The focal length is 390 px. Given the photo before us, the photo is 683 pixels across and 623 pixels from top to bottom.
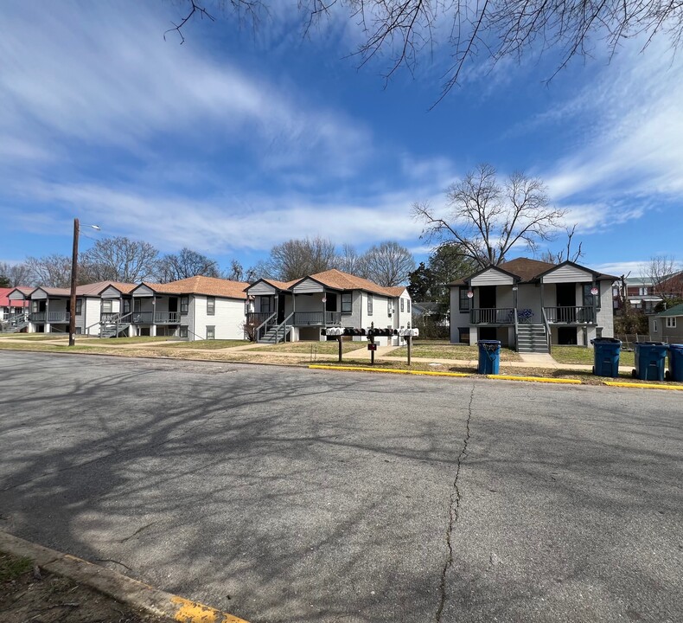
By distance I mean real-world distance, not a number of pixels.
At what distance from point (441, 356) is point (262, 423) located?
11.4 metres

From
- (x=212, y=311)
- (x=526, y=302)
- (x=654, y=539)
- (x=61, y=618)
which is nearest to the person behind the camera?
(x=61, y=618)

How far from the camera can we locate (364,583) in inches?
94.3

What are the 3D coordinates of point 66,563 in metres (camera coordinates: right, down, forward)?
(-1.79, 1.64, 2.51)

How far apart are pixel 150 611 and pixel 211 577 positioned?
0.41 metres

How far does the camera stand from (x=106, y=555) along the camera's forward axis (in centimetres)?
271

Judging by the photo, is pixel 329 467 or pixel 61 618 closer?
pixel 61 618

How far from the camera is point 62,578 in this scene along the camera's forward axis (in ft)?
7.76

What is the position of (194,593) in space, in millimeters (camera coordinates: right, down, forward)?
(-883, 1696, 2330)

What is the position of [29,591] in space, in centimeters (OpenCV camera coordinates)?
(-181, 162, 225)

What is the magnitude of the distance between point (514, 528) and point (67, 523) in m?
3.63

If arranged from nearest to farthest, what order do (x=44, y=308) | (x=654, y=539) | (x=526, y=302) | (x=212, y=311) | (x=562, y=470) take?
(x=654, y=539) → (x=562, y=470) → (x=526, y=302) → (x=212, y=311) → (x=44, y=308)

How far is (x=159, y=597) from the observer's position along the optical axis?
2240 mm

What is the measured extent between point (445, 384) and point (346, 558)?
7.92m

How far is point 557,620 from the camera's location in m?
2.11

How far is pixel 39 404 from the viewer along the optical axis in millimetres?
7441

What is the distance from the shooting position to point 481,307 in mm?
24781

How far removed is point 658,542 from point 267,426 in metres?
4.56

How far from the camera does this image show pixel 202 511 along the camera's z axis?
3.30 m

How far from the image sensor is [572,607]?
2.21m

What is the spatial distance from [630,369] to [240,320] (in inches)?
1232

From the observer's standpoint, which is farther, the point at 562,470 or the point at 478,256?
the point at 478,256

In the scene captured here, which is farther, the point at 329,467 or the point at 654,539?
the point at 329,467
